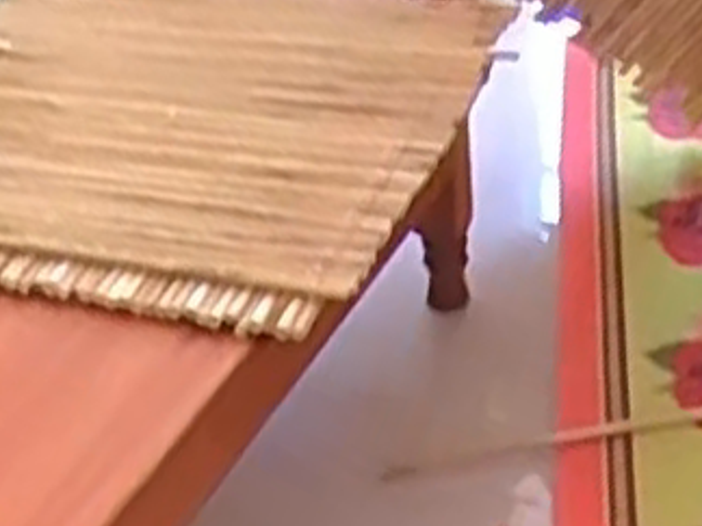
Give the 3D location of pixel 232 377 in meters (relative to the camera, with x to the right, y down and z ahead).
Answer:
(-0.074, 0.072, 0.887)

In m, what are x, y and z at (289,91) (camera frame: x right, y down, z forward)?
(-0.047, -0.133, 1.104)

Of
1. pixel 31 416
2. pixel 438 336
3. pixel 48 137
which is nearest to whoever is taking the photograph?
pixel 31 416

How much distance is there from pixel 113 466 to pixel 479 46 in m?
0.509

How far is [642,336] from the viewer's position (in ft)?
3.978

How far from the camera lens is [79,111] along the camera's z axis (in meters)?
1.129

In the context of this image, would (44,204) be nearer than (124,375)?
No

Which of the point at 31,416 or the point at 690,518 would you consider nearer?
the point at 31,416

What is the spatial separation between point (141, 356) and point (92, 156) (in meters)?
0.221

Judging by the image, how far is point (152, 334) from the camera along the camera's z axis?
915mm

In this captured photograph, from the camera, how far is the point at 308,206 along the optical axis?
3.221ft

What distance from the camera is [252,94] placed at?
3.628ft

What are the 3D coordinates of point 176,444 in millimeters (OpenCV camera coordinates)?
(-104, 109, 850)

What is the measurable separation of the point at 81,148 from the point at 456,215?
333 millimetres

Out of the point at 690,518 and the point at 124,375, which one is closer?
the point at 124,375

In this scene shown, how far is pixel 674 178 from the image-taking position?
143.8cm

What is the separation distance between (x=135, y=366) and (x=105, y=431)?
0.183ft

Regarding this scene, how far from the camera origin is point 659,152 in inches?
57.14

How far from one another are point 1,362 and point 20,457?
9.0 cm

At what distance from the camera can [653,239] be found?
1316 millimetres

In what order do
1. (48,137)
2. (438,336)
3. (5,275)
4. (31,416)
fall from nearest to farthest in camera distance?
1. (31,416)
2. (5,275)
3. (48,137)
4. (438,336)

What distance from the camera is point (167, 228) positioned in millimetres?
976

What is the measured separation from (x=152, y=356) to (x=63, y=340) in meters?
0.065
